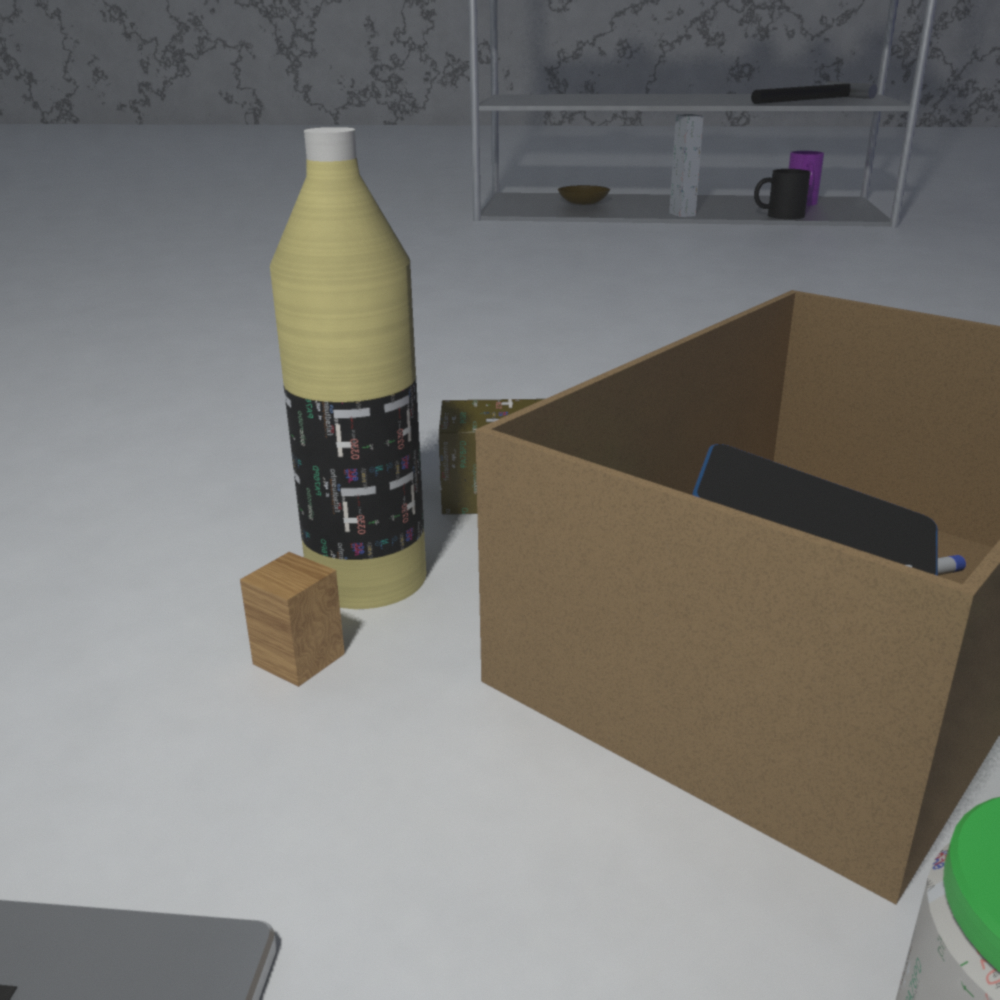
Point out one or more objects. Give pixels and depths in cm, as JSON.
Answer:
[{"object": "block", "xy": [293, 617], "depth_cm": 58.0}, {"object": "phone", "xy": [817, 507], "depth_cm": 60.0}]

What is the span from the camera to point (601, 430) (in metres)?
0.61

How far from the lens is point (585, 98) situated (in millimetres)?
1967

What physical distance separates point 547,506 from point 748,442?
13.18 inches

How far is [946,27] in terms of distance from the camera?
3222 mm

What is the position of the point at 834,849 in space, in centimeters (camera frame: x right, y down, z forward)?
(16.0, 16.7, 46.3)

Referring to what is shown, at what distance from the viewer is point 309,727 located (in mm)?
566

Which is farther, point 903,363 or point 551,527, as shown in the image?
point 903,363

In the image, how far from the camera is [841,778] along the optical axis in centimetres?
44.6

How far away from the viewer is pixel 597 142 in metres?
3.06

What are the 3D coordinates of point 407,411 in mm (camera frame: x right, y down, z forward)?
(-61, -58, 636)

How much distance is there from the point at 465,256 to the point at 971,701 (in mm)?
1339

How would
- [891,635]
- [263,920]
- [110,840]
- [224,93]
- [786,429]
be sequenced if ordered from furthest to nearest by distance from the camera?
[224,93] → [786,429] → [110,840] → [263,920] → [891,635]

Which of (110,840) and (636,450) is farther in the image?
(636,450)

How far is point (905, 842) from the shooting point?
435 mm

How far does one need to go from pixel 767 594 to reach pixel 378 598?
317mm

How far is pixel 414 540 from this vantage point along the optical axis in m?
0.68

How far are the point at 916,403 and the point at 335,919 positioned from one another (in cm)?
56.1
